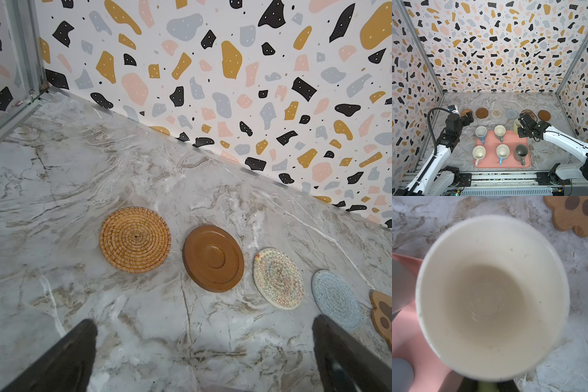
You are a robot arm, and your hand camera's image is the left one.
1. How far away from the fingertips is the orange coaster at (136, 239)? Use centimeters. Leave out the unit.
26.5
